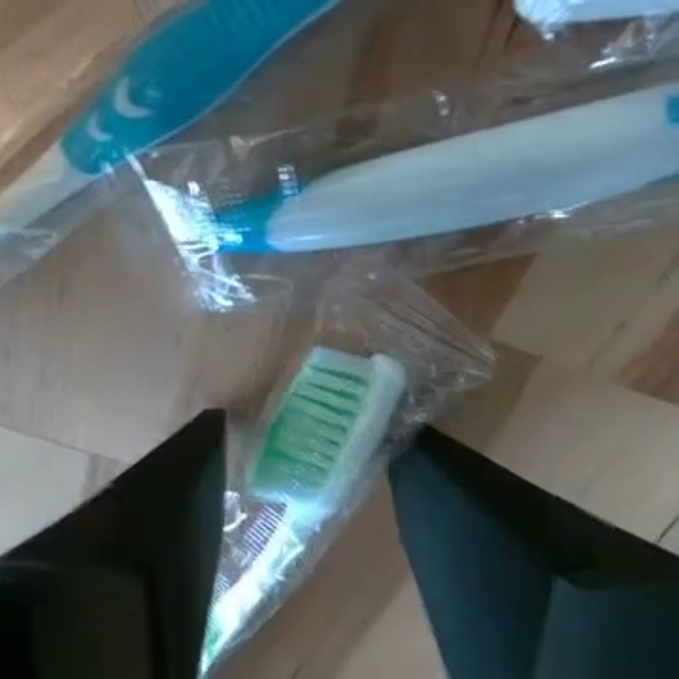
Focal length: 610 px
Which direction along each gripper axis, and how far, to get the fingertips on the green brush located at (308, 444) (centimeters)? Left by 0.2 cm / up by 0.8 cm / back by 1.1 cm.
